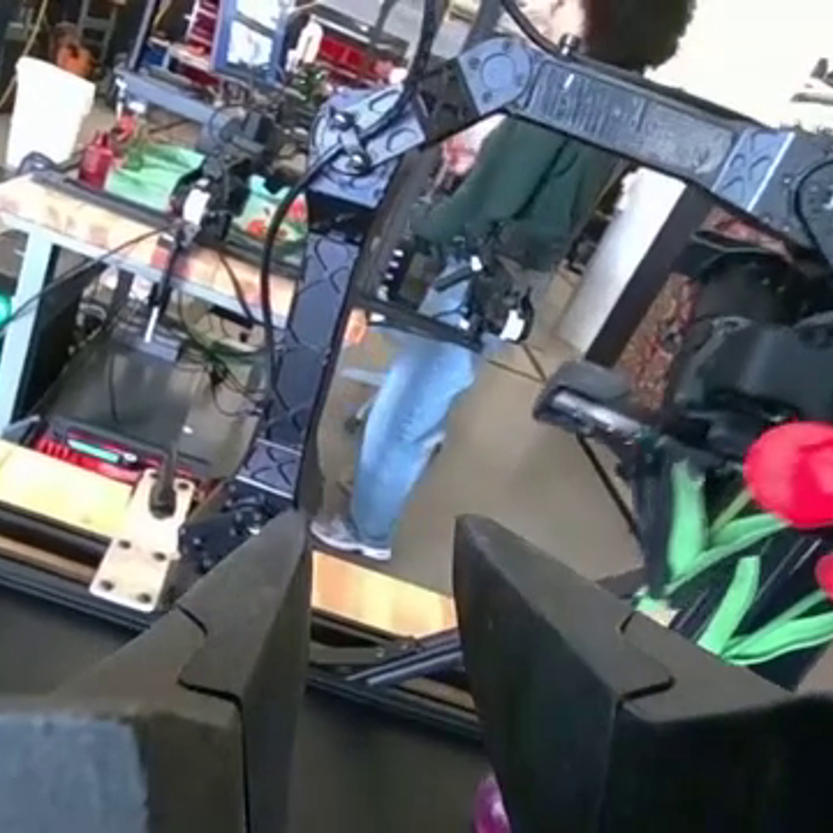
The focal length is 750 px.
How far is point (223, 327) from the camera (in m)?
2.90
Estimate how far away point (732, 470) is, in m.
0.38
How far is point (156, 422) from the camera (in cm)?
220.3
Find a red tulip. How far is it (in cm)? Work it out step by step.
Position in the image: (797, 461)
Edge pixels: (800, 422), (800, 528)
Apparent size = 528 − 422 = 106 px
Physical size ≈ 5.2 cm
Depth = focal length × physical size ÷ apparent size = 750 × 5.2 ÷ 106 = 36.8 cm
